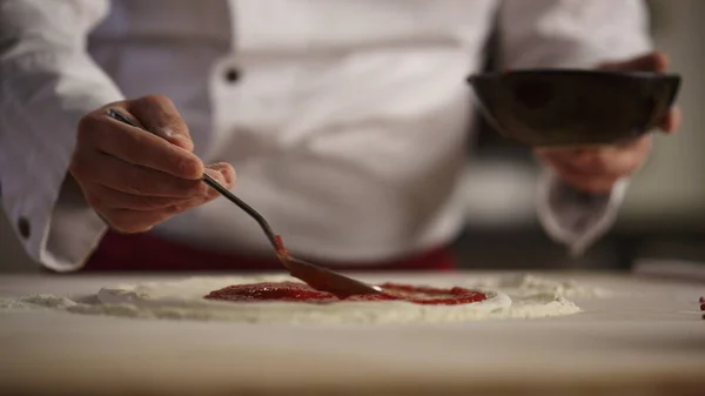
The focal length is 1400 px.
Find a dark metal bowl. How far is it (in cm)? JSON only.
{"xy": [573, 105], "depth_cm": 104.1}
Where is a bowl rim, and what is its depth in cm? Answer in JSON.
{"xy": [576, 72], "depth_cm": 102.4}
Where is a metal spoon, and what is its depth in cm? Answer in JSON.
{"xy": [284, 257], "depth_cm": 93.1}
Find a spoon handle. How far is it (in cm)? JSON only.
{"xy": [213, 185], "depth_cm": 87.7}
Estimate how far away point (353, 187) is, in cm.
130.5
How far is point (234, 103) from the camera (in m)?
1.227
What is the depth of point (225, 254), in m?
1.278
